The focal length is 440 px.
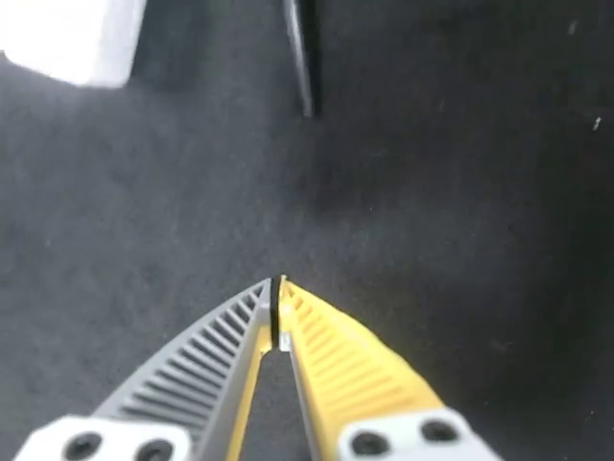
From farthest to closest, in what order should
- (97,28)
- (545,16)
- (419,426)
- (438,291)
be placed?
1. (438,291)
2. (545,16)
3. (97,28)
4. (419,426)

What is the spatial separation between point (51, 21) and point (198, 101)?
0.142 ft

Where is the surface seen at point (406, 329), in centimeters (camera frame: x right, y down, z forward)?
(4.1, 3.9, 16.3)

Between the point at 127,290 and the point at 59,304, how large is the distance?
26mm

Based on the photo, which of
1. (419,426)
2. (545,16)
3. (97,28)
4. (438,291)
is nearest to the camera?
(419,426)

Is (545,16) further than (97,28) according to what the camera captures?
Yes

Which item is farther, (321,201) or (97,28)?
(321,201)

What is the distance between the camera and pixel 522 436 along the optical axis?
0.180 metres

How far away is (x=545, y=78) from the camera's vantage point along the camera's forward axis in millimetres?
131

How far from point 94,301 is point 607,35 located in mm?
187

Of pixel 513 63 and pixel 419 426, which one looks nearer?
pixel 419 426

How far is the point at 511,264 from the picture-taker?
153 mm

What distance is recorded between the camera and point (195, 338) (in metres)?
0.098

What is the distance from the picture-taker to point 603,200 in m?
0.144

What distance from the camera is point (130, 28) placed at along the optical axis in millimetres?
114

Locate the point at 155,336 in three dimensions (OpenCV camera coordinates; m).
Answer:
(-0.053, 0.042, 0.165)

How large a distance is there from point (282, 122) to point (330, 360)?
0.075 metres

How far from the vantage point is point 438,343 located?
0.165 m

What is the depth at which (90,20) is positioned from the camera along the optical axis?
0.102 meters

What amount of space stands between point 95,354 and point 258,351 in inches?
3.63

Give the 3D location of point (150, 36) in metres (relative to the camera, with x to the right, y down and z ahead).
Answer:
(-0.043, -0.055, 0.128)

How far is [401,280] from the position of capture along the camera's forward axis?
15.6 cm

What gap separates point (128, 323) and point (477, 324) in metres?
0.129
